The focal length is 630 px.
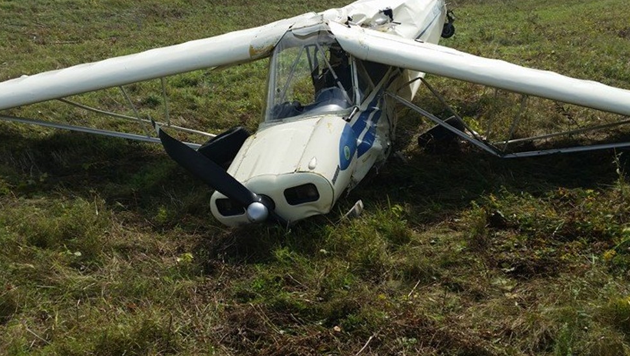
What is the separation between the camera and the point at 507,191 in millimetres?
6356

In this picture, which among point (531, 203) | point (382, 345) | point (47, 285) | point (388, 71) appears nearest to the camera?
point (382, 345)

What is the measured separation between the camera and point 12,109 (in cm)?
1006

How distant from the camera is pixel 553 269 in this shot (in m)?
5.04

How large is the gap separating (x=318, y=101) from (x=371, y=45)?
1.07 m

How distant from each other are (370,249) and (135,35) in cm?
1495

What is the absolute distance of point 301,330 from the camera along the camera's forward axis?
4447mm

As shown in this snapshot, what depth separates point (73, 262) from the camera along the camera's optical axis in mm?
5476

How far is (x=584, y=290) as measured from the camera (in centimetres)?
460

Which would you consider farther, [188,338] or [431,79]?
[431,79]

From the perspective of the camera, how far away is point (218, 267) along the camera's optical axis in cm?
534

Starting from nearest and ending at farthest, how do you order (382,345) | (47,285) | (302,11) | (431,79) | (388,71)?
(382,345)
(47,285)
(388,71)
(431,79)
(302,11)

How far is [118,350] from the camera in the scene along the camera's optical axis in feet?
13.8

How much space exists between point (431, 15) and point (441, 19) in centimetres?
127

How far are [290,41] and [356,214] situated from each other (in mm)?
2580

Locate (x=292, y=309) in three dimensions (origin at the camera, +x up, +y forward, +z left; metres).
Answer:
(-0.96, 4.68, 0.17)

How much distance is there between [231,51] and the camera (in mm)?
7907

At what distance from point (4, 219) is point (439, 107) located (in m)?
6.74

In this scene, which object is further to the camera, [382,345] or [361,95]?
[361,95]

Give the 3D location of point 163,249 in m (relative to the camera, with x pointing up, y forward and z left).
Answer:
(-0.64, 5.75, 1.38)

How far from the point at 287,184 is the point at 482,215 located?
5.99ft

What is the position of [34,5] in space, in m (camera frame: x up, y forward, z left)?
(6.17, 22.24, 10.05)

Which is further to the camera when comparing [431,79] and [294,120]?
[431,79]
